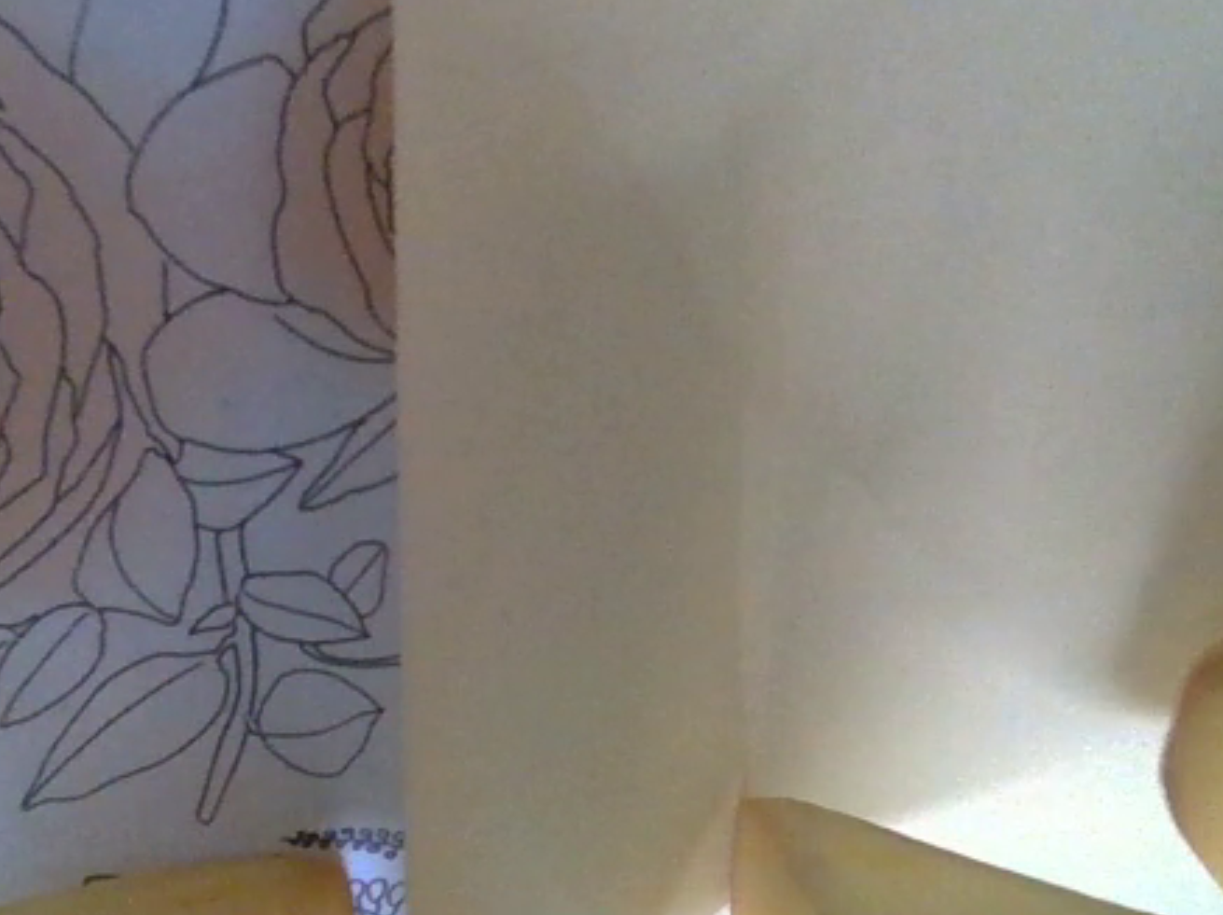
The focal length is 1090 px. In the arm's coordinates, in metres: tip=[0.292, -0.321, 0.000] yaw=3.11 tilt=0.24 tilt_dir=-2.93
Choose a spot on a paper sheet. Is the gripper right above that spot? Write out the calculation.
Paper sheet: pixel (894, 200)
Where the gripper would land: (517, 859)
Gap right in the picture ≈ 0.026 m
Gap up in the picture ≈ 0.056 m
Picture right, in the arm's axes = (cos(yaw), sin(yaw)) = (cos(3.11), sin(3.11)) = (-1.000, 0.032)
Picture up, in the arm's axes = (-sin(yaw), cos(yaw)) = (-0.032, -1.000)
Move = gap right · picture right + gap up · picture up = 0.026 · (-1.000, 0.032) + 0.056 · (-0.032, -1.000) = (-0.028, -0.055) m
Target = tip + move = (0.292, -0.321) + (-0.028, -0.055) = (0.264, -0.376) m
Distance to move = √((-0.028)² + (-0.055)²) = 0.062 m
Lined up (within 0.02 m)? 0.062 ≥ 0.02, so no
